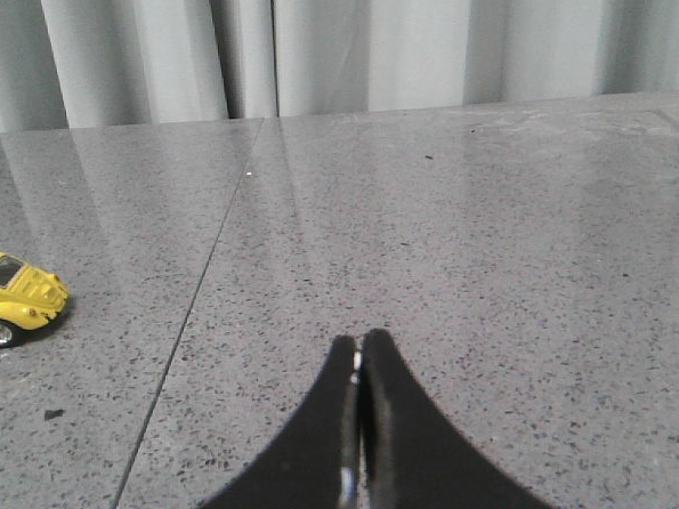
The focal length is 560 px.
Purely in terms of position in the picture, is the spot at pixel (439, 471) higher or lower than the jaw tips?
lower
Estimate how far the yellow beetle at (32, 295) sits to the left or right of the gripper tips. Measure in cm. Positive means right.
-16.5
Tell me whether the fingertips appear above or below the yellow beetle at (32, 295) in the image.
below
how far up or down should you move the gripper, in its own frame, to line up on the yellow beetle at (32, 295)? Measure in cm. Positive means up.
-6.1
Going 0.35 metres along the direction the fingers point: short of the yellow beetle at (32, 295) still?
no
